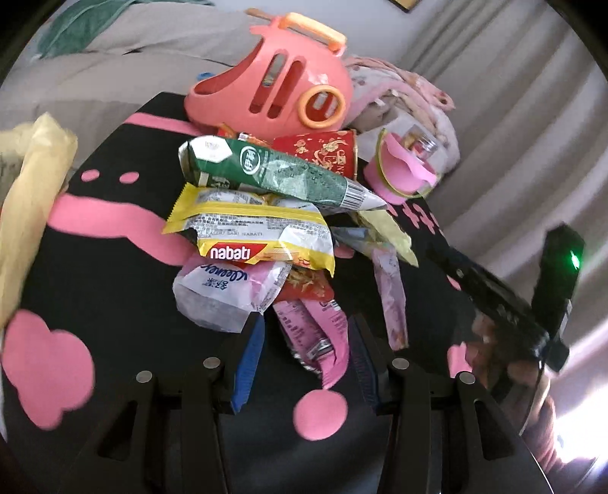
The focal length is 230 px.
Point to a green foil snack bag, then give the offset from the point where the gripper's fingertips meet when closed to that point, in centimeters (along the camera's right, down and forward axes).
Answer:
[273,171], offset (-2.1, -9.3, 2.0)

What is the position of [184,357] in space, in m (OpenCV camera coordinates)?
(-0.072, 0.060, 0.117)

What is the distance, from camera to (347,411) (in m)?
0.144

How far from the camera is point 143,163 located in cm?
17.2

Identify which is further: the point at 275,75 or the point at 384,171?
the point at 384,171

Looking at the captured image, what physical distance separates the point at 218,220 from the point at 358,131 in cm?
63.1

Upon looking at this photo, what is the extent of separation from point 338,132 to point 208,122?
150mm

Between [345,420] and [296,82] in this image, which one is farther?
[296,82]

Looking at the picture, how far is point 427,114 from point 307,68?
631 mm

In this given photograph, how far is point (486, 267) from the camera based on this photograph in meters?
0.516

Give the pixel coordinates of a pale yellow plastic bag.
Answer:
(30, 198)

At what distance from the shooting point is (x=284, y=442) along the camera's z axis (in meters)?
0.112

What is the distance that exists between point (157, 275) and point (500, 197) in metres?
0.748

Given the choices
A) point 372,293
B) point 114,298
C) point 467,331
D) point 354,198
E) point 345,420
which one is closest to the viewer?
point 114,298

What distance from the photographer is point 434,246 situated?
186 mm

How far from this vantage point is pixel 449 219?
0.659m

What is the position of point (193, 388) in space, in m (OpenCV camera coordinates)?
(-0.036, 0.042, 0.061)

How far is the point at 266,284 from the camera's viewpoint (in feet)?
0.417

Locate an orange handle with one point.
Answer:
[313, 28]

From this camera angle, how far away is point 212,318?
11.7 cm
